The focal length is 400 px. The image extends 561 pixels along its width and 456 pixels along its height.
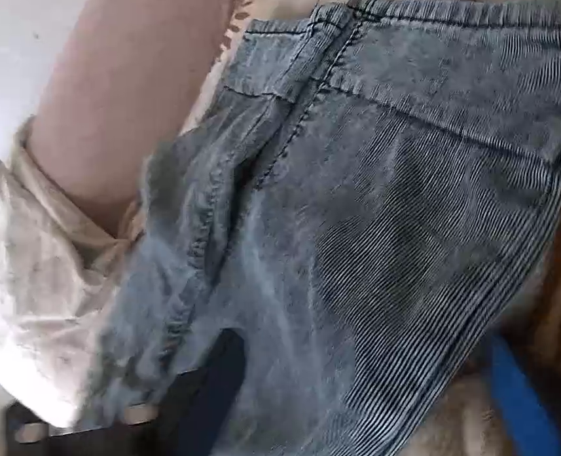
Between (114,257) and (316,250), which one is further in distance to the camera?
(114,257)

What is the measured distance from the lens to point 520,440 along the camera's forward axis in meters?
0.07

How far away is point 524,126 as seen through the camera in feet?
0.34

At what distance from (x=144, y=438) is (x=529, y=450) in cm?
8.2

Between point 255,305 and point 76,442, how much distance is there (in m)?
0.14

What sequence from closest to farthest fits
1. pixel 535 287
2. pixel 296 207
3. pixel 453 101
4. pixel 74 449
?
pixel 74 449 < pixel 535 287 < pixel 453 101 < pixel 296 207

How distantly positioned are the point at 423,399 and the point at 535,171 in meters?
0.07

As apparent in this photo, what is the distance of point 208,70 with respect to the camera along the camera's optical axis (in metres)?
0.45

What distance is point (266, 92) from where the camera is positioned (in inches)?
9.10

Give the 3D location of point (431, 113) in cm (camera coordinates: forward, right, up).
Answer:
(14.3, 5.6, 4.4)

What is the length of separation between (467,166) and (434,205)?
0.68 inches

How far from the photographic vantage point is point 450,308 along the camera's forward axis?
0.329 ft

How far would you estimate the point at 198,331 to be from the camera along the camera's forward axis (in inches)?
9.99

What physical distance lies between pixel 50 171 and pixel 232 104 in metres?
0.33

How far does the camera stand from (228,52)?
1.321 feet

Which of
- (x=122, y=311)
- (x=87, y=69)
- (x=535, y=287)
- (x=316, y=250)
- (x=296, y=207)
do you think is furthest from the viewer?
(x=87, y=69)

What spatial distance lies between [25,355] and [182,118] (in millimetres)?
408

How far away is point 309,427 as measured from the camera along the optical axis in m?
0.15

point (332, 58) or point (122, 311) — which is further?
point (122, 311)

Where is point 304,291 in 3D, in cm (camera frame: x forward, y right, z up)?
(16.3, 0.9, -2.6)

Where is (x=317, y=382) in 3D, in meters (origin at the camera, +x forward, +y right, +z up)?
(0.142, 0.012, -0.057)

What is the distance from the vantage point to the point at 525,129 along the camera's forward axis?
0.10 metres
